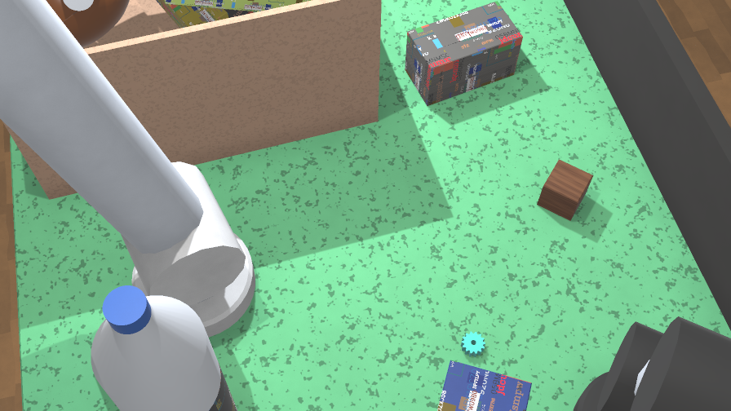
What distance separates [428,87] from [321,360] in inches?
14.12

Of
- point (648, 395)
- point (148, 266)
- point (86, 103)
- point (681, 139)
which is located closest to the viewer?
point (648, 395)

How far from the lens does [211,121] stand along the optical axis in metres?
0.958

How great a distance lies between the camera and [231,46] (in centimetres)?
86.7

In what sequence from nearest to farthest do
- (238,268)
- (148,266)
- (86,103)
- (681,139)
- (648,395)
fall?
(648,395), (86,103), (148,266), (238,268), (681,139)

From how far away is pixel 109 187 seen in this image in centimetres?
66.7

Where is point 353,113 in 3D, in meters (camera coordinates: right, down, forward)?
(-0.014, -0.110, 1.025)

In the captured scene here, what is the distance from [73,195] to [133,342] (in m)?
0.447

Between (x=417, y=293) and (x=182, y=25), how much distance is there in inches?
15.85

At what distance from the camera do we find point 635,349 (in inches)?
28.11

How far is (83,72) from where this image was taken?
0.583m

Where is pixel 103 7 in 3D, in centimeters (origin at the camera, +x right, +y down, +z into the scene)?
(-28.4, -21.4, 92.4)

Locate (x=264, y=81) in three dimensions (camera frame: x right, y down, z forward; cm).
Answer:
(-11.0, -13.5, 92.7)

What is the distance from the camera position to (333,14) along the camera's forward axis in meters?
0.871

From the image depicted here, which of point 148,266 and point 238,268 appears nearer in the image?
point 148,266

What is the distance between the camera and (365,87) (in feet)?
3.243

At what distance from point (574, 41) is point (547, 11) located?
0.060 metres

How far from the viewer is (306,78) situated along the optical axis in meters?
0.944

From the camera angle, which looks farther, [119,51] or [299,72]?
[299,72]

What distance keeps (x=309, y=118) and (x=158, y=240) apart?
1.004 feet

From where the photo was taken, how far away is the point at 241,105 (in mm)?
950

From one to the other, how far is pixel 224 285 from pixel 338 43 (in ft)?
0.930

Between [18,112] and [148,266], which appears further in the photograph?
[148,266]
